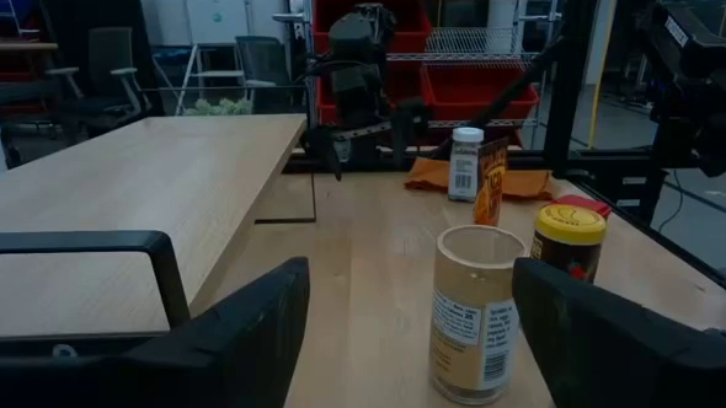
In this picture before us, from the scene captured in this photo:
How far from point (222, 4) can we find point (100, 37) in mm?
1515

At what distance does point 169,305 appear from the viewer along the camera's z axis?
13.1 cm

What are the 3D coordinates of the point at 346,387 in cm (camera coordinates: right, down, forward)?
(-1.2, 13.4, 28.8)

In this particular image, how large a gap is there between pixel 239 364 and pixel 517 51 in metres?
2.670

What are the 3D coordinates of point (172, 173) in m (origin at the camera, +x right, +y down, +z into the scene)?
(-0.135, -0.021, 0.288)

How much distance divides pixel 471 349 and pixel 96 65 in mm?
4120

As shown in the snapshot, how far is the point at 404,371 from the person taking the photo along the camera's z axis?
0.299 m

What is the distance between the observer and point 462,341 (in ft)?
0.828

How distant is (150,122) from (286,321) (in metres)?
0.458

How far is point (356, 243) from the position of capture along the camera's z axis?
0.490m

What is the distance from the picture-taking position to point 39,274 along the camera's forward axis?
0.161 meters

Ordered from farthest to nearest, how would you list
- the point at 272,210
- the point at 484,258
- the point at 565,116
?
1. the point at 565,116
2. the point at 272,210
3. the point at 484,258

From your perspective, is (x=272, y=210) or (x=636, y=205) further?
(x=636, y=205)

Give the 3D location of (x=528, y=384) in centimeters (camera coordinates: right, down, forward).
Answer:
(12.1, 13.2, 28.4)

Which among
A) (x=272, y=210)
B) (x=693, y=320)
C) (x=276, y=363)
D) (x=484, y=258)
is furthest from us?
(x=272, y=210)

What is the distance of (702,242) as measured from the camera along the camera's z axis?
1992mm

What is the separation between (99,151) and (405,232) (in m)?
0.338

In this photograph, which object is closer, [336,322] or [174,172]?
[174,172]

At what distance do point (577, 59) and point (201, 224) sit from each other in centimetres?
70.1

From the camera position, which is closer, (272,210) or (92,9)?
(272,210)

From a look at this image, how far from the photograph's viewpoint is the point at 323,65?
1.801ft

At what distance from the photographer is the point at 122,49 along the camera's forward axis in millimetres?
3422

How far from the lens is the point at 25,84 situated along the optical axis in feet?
10.819
